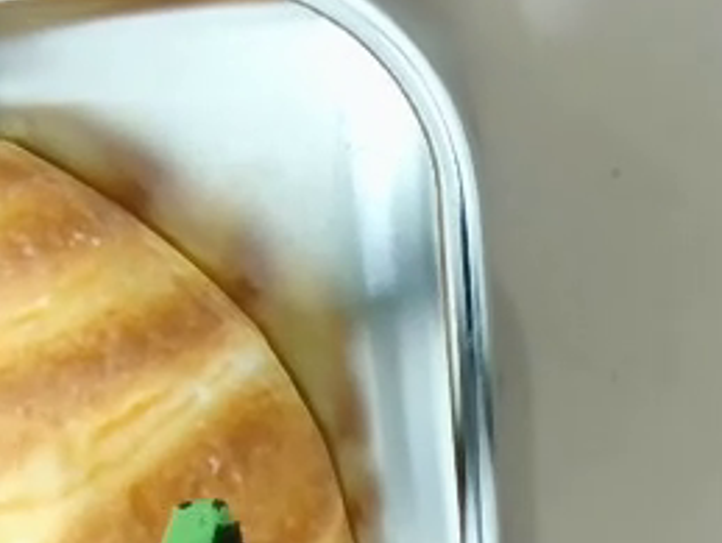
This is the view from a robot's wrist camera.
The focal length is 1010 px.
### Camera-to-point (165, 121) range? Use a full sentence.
From the lens, point (165, 121) is about 17.6 cm away.

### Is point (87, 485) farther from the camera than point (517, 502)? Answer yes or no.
no

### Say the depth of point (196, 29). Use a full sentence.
Along the camera's viewing axis, point (196, 29) is 16.7 cm out.

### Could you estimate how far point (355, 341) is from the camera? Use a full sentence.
From where the picture was taken, point (355, 341) is about 18.4 cm away.

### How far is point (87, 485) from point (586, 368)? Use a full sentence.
Between point (87, 485) and point (586, 368), the distance is 8.8 cm.

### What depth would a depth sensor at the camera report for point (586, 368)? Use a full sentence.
Point (586, 368) lies at roughly 17.6 cm from the camera.

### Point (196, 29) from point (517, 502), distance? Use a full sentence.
A straight line from point (196, 29) to point (517, 502) would be 10.5 cm long.

